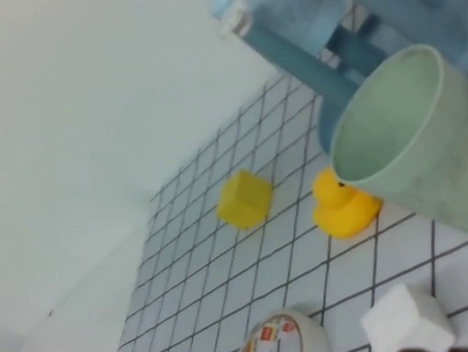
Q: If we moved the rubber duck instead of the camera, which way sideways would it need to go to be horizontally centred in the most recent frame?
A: Left.
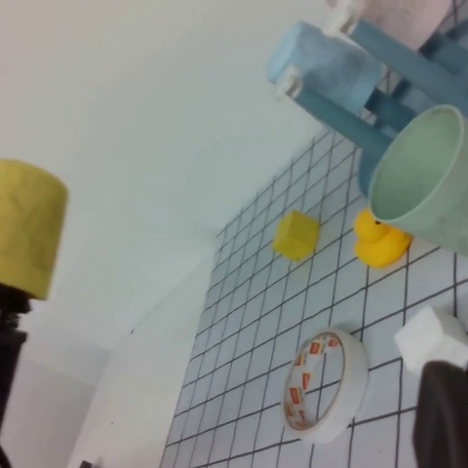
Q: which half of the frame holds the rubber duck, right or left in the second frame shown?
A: Right.
